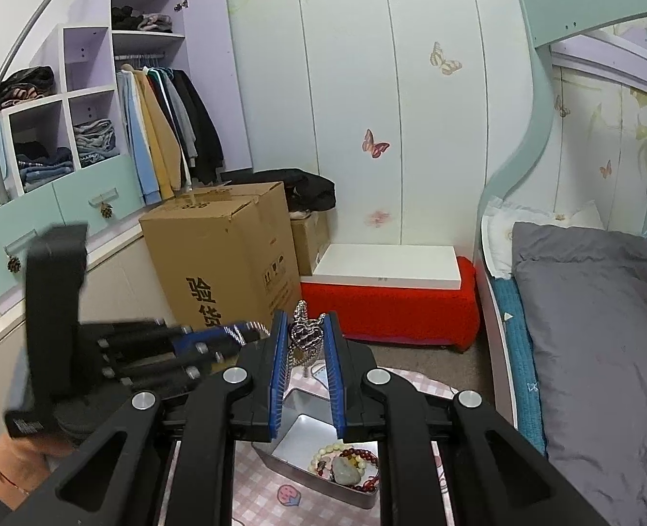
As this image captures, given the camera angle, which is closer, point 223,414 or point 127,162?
point 223,414

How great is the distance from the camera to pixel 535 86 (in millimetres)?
865

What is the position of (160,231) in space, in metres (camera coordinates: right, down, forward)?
(-0.533, -0.099, 0.878)

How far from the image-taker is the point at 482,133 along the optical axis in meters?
1.07

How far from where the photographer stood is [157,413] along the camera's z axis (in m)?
0.06

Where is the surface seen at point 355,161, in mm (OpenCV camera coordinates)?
(151, -459, 1308)

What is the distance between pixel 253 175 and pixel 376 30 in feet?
2.88

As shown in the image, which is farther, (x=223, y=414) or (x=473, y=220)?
(x=473, y=220)

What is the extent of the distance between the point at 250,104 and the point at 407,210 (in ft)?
3.01

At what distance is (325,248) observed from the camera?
1459 mm

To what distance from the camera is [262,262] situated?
0.92 metres

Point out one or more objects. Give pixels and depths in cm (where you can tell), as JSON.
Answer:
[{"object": "pink checked tablecloth", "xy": [276, 525]}, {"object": "grey duvet", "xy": [605, 346]}, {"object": "metal jewelry tin", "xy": [300, 433], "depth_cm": 34.4}, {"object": "cardboard box", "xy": [227, 249], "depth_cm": 82.7}, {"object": "red bench", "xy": [392, 307], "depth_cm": 119.7}]

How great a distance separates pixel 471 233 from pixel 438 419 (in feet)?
4.68

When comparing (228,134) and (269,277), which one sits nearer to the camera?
(269,277)

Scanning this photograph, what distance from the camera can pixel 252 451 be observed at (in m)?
0.32

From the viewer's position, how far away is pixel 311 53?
1.09 m

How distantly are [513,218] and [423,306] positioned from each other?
564mm

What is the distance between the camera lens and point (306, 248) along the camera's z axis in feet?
4.00
